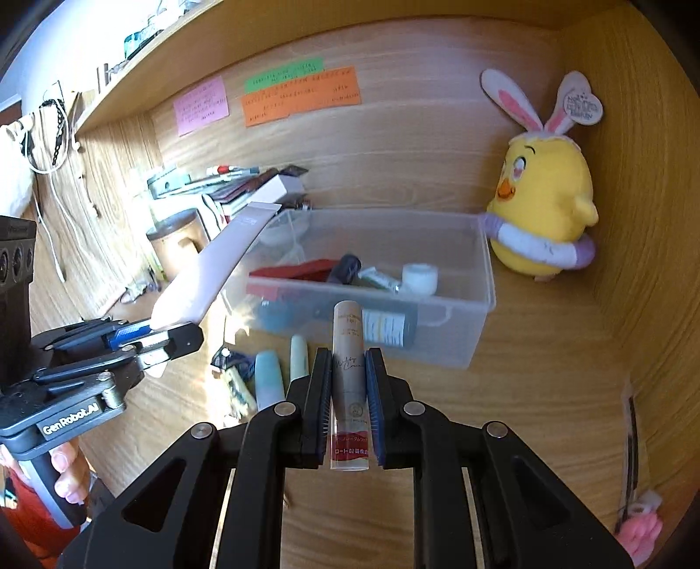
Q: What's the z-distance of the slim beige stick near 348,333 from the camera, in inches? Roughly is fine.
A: 5 in.
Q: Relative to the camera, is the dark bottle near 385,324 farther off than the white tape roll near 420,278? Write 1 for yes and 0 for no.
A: 0
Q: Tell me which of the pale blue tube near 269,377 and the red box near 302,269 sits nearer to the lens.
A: The pale blue tube.
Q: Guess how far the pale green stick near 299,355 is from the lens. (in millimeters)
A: 233 mm.
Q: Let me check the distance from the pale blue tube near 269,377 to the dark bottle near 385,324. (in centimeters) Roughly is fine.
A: 11 cm.
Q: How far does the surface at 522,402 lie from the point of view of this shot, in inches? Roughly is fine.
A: 7 in.
